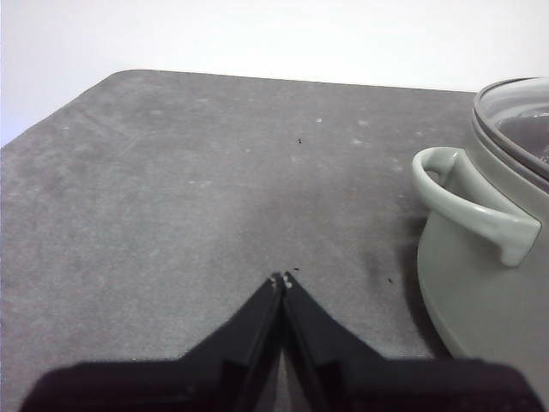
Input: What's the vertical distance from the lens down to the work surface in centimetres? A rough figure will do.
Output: about 21 cm
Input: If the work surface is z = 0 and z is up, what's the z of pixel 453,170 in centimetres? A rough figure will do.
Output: about 11 cm
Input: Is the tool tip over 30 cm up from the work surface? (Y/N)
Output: N
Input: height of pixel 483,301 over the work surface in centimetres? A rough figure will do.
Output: about 7 cm
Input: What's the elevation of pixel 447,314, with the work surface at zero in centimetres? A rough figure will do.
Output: about 4 cm
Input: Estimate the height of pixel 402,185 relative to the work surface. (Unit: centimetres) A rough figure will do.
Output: about 0 cm
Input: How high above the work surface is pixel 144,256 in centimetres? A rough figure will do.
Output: about 0 cm
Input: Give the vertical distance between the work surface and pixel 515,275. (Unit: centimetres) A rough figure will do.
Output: about 9 cm
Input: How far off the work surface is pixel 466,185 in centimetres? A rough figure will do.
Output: about 11 cm
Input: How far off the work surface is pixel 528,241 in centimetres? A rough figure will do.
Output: about 11 cm
